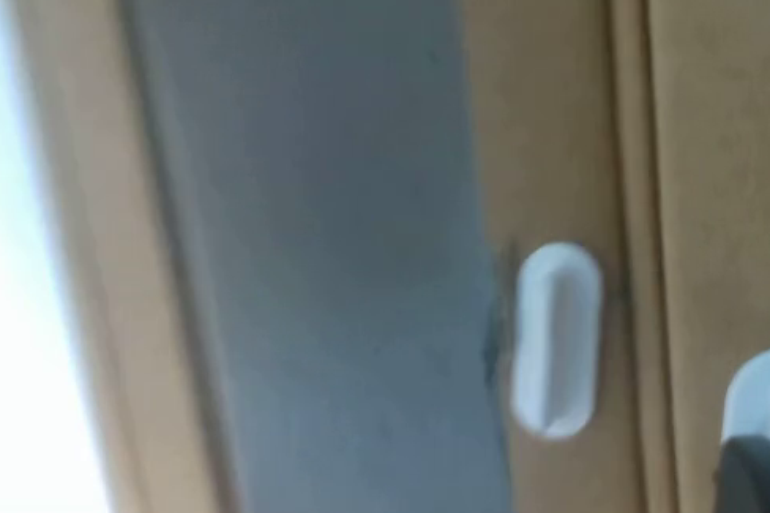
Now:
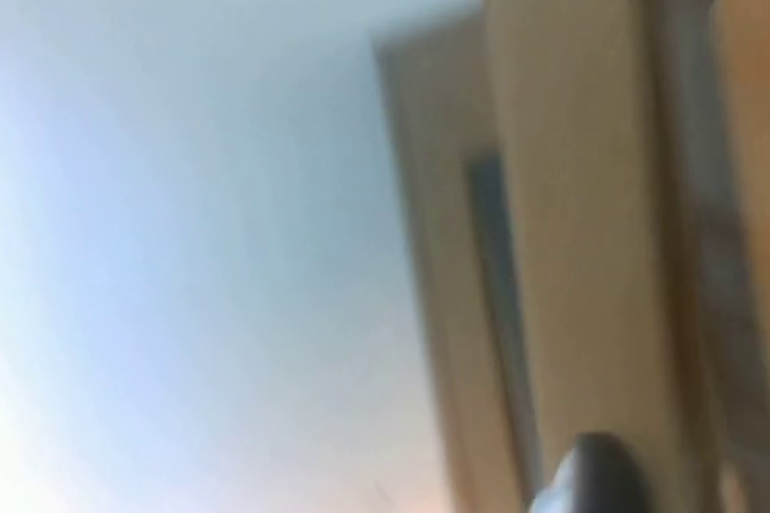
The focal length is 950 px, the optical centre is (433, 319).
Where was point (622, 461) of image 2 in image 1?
on the gripper
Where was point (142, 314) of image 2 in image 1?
out of view
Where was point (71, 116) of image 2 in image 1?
out of view
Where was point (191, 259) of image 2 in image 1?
out of view
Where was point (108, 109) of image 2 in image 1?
out of view
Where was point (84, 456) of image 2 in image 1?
out of view
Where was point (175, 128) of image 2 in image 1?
out of view
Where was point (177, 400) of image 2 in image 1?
out of view
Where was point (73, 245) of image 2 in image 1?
out of view
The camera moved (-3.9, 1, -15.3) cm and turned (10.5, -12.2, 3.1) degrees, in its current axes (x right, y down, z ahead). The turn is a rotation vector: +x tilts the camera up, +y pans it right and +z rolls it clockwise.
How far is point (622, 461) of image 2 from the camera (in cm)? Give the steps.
In image 1: it moves with the camera, so can't triangulate
Depth by eye ≈ 10.5 cm
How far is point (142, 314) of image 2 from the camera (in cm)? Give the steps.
In image 1: out of view, so can't triangulate
Depth by eye ≈ 29.1 cm
